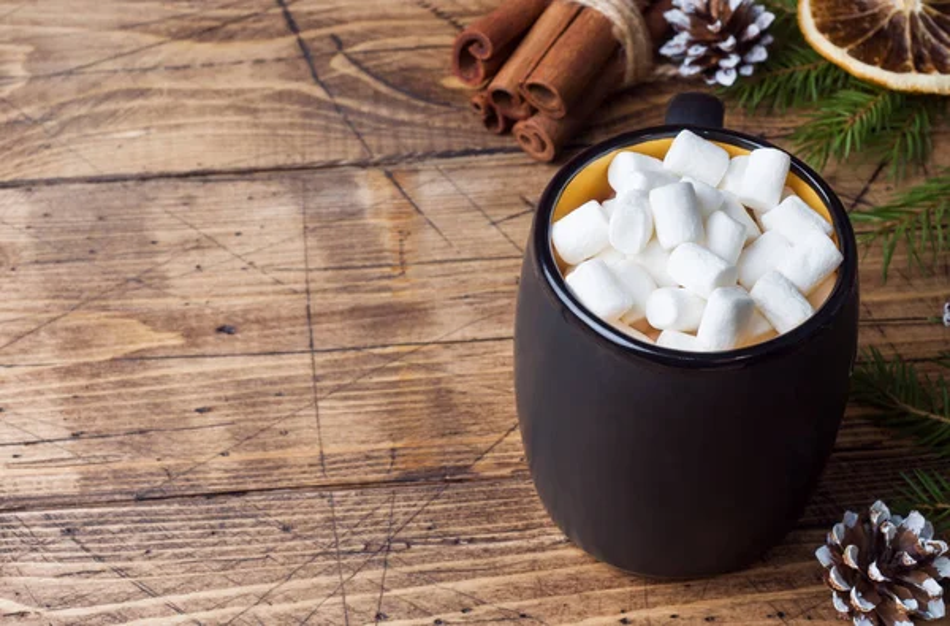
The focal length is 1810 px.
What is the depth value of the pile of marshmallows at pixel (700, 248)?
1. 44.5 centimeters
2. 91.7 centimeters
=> 1
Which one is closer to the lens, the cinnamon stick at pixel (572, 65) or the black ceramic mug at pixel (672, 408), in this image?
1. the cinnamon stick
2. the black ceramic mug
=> 2
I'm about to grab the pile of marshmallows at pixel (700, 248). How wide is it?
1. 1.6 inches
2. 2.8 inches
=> 2
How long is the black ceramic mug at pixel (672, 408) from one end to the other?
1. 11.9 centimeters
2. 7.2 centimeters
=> 1
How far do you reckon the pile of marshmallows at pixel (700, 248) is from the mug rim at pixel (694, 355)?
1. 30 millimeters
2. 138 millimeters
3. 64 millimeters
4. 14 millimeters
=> 1
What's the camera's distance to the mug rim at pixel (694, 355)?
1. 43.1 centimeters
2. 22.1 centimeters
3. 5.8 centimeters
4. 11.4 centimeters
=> 1
